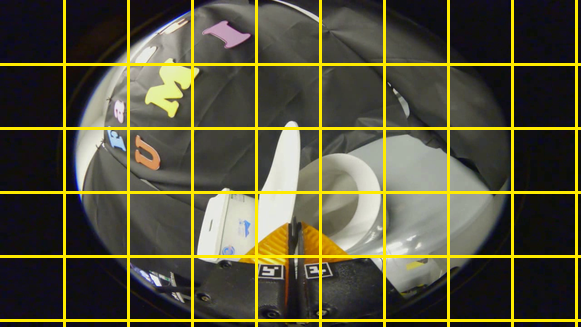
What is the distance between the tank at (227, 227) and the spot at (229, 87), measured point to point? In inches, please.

32.9 in

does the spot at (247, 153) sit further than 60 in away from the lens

No

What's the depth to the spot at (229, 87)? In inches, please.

26.8 in

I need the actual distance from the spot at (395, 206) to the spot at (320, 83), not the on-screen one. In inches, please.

33.0 in

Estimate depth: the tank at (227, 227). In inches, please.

17.7 in

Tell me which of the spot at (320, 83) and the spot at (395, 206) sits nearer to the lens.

The spot at (395, 206)

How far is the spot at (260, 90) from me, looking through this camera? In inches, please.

29.3 in

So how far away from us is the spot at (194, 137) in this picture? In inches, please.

33.6 in

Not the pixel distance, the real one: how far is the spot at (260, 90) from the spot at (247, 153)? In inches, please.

21.4 in

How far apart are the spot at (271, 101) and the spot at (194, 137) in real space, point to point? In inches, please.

24.3 in

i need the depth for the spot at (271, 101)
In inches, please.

31.8 in

